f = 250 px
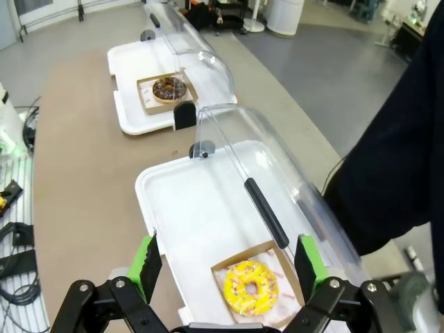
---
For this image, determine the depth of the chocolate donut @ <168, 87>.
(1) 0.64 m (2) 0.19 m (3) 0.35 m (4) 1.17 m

1

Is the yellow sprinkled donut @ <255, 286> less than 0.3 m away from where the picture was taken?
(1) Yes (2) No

2

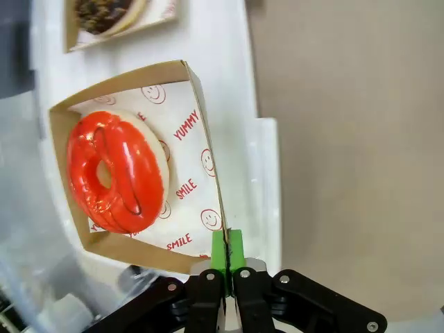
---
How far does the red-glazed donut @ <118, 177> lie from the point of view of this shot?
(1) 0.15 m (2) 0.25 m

1

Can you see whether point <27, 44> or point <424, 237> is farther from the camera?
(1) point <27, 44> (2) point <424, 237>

1

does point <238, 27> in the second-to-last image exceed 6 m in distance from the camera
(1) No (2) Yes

1

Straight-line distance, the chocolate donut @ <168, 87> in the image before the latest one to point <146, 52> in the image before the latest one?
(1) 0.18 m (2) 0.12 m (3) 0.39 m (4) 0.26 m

4

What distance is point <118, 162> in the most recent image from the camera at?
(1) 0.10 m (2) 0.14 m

2

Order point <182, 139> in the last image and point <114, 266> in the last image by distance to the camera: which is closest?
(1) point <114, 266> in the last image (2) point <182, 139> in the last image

2

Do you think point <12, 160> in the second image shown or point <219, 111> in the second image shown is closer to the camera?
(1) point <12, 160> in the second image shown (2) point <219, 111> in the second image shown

2

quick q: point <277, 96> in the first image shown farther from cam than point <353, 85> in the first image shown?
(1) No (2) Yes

1

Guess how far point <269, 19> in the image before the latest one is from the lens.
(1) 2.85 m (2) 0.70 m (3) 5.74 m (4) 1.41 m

1

